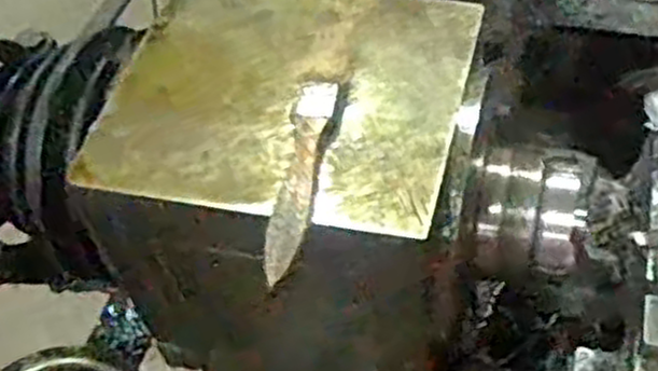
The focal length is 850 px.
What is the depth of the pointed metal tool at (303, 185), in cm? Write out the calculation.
Edge pixels: (321, 82), (271, 290)
Actual size parallel to the image plane ≈ 9.5 cm
Apparent size = √((321 − 271)² + (290 − 82)²) = 214 px
Depth = focal length × actual size / apparent size = 850 × 9.5 / 214 = 37.7 cm
